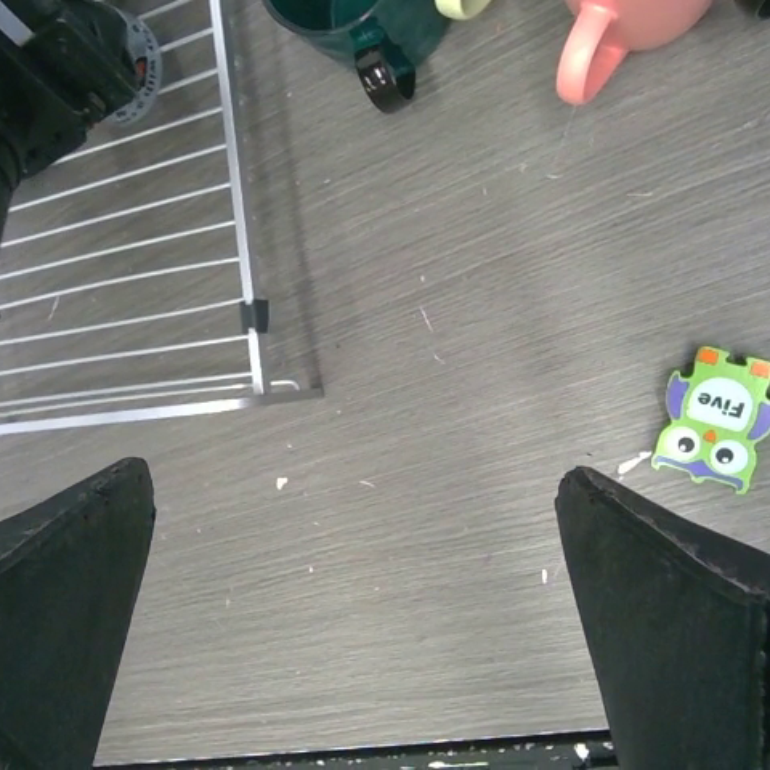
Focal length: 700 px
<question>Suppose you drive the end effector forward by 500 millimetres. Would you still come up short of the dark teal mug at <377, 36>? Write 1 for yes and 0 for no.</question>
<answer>0</answer>
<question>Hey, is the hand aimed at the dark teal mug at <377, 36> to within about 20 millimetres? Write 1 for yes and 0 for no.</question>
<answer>0</answer>
